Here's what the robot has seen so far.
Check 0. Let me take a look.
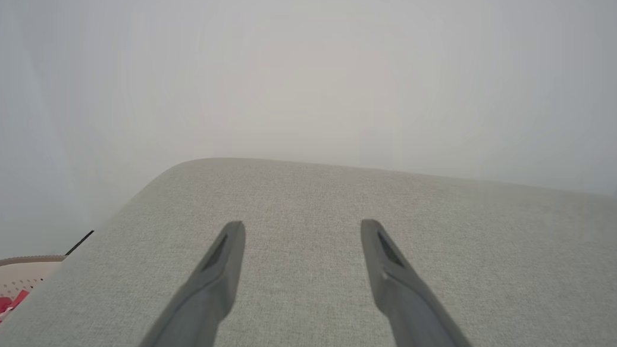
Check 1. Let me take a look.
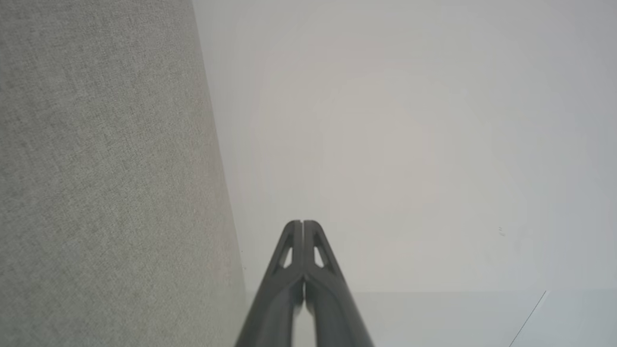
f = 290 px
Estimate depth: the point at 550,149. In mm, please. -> 481
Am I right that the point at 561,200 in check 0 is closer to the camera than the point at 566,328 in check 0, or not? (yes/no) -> no
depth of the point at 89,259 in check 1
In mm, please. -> 175
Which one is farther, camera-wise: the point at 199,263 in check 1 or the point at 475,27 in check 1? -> point at 475,27 in check 1
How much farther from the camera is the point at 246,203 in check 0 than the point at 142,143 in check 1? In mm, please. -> 155
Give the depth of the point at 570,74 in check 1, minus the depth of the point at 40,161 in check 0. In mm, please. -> -220
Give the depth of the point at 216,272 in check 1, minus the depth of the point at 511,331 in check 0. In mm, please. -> 153
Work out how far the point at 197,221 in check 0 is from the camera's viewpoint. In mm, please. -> 349
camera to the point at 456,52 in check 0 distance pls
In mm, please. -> 554
